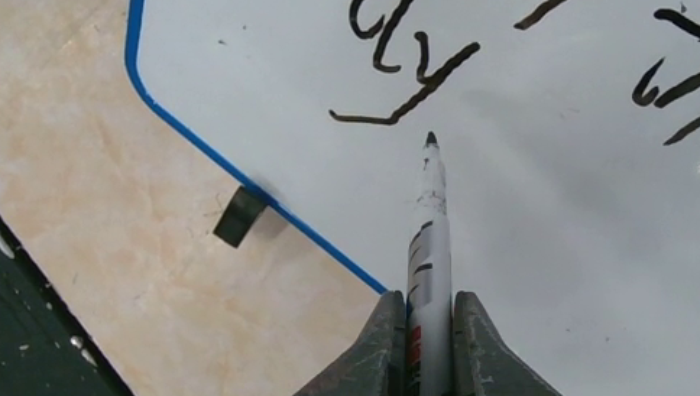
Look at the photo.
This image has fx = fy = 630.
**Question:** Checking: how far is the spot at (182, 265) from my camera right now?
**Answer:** About 31.8 cm.

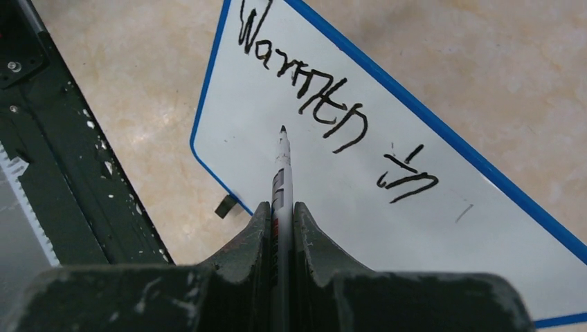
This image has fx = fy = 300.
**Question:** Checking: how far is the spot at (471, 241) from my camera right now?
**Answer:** About 19.9 cm.

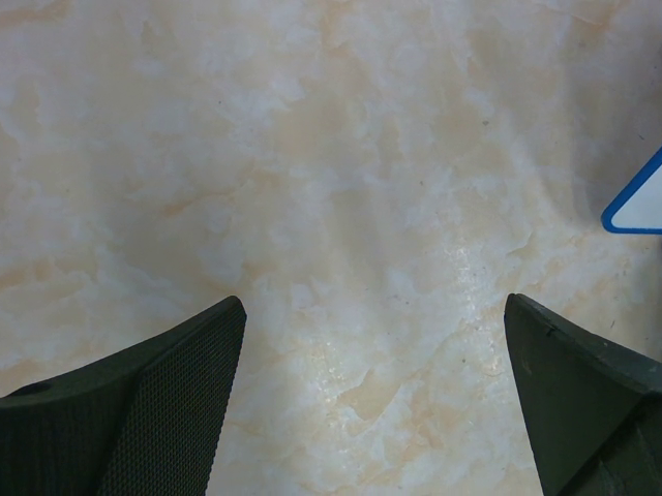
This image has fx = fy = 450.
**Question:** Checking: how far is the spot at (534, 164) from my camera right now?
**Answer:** About 30.5 cm.

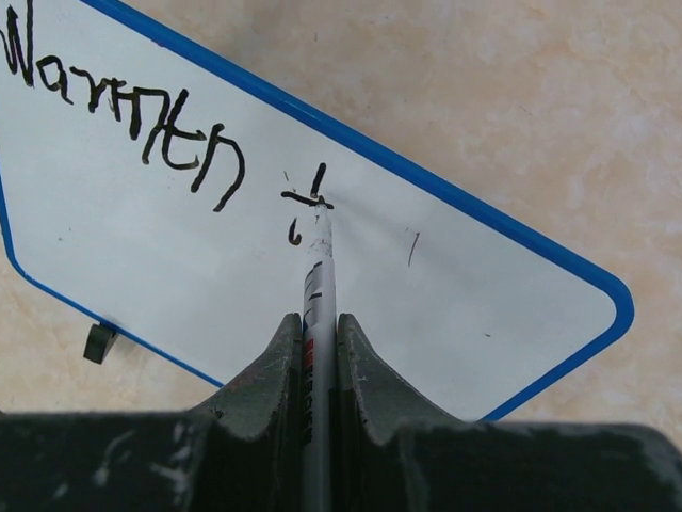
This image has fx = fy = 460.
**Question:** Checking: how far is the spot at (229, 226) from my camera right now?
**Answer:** About 21.5 cm.

